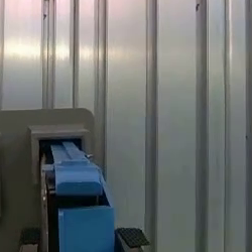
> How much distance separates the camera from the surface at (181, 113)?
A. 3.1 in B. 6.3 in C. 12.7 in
C
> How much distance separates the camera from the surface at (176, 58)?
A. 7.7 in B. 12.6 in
B
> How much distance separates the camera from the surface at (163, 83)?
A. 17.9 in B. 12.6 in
B
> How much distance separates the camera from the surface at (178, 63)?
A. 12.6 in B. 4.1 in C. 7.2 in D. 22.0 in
A
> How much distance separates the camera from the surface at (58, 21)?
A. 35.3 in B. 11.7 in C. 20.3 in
B
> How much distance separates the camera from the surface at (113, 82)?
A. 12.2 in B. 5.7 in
A
